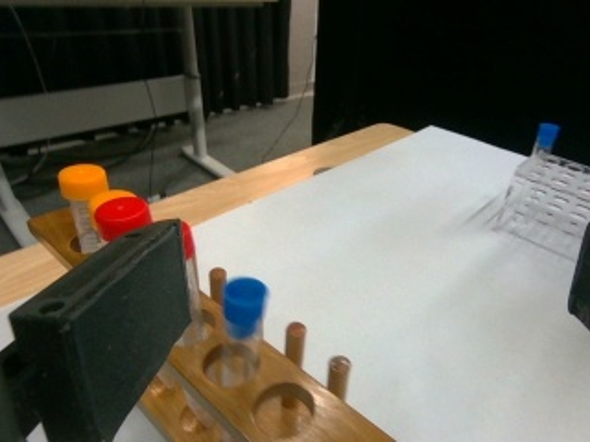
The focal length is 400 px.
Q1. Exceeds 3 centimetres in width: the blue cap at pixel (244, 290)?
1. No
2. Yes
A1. 1

